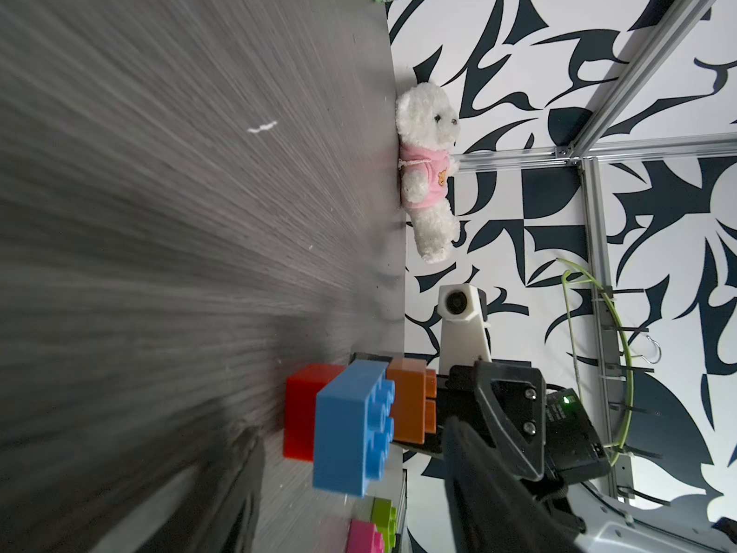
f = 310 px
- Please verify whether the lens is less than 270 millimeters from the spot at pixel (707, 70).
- No.
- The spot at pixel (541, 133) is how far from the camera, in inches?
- Roughly 28.9 inches.
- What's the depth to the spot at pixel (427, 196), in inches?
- Roughly 22.7 inches.
